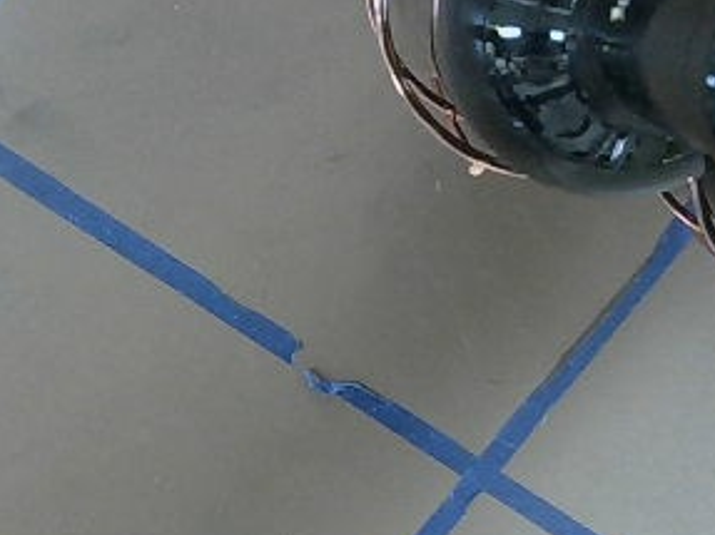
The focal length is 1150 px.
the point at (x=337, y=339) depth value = 41 cm
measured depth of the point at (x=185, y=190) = 40 cm
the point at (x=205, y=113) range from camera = 39 cm
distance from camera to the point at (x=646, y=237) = 40 cm
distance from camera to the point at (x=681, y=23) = 20 cm
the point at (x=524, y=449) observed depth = 43 cm
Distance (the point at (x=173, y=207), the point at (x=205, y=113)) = 4 cm
